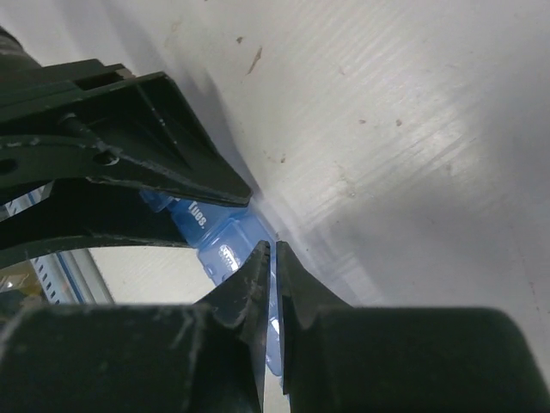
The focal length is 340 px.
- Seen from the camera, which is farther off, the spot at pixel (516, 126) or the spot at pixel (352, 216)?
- the spot at pixel (352, 216)
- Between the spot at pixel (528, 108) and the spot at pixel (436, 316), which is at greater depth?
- the spot at pixel (528, 108)
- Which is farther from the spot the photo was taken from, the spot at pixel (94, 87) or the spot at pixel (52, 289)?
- the spot at pixel (52, 289)
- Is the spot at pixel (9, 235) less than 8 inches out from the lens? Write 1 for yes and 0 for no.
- 1
